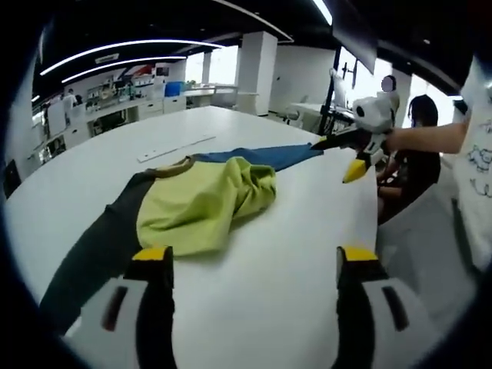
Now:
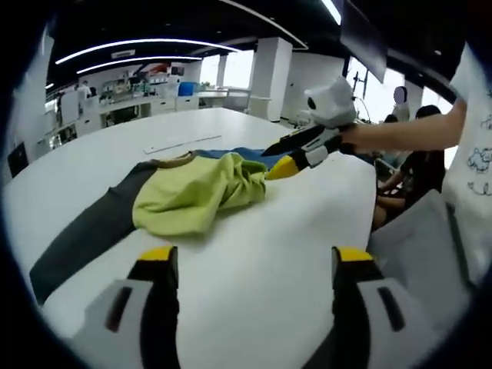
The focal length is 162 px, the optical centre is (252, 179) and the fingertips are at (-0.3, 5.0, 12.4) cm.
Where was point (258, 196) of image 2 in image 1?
[269, 202]
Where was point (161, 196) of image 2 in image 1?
[167, 211]
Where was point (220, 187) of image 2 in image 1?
[230, 196]
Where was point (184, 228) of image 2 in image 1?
[197, 245]
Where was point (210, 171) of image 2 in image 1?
[216, 180]
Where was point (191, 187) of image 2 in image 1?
[199, 198]
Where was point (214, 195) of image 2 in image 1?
[225, 206]
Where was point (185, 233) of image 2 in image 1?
[199, 250]
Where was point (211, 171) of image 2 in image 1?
[218, 180]
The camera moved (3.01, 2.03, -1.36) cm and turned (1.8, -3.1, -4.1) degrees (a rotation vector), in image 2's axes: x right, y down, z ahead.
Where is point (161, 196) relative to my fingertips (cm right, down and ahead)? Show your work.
Match in image 1: (167, 211)
Lens distortion: too large to triangulate
Depth by eye ≈ 26.8 cm
Right of the camera ≈ -17.0 cm
Down from the camera ≈ 3.1 cm
Offset = (right, down, depth) - fingertips = (-17.0, 3.1, 26.8) - (-0.3, 5.0, 12.4) = (-16.7, -1.9, 14.4) cm
Between the fingers? no
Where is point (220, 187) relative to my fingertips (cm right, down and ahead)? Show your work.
Match in image 1: (230, 196)
Lens distortion: small
With the camera's turn undone = (230, 196) rotated by (-1.8, 3.1, 4.1) degrees = (237, 200)
Parallax in x = 237 - 220 = 17 px
Pixels from centre = 237 - 252 = -15 px
Depth = (focal length × move right - pixels from centre × move ahead) / parallax = (162 × 3.01 - (-15) × (-1.36)) / 17 = (487.62 - 20.4) / 17 = 467.22 / 17 = 27.5 cm
Right of the camera ≈ -5.6 cm
Down from the camera ≈ 1.2 cm
Offset = (right, down, depth) - fingertips = (-5.6, 1.2, 27.5) - (-0.3, 5.0, 12.4) = (-5.3, -3.8, 15.1) cm
Between the fingers? no
